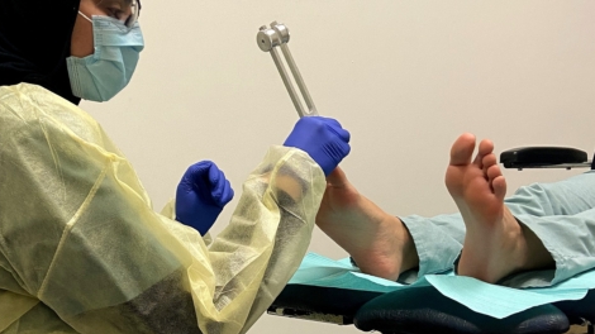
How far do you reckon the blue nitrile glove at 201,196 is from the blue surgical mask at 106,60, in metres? 0.271 metres
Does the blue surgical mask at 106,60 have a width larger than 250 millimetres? no
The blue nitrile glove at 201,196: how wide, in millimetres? 111 millimetres
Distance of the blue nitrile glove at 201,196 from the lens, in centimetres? 158.4 centimetres
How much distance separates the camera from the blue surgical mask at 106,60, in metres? 1.515 metres
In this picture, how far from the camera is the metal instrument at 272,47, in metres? 1.488 metres
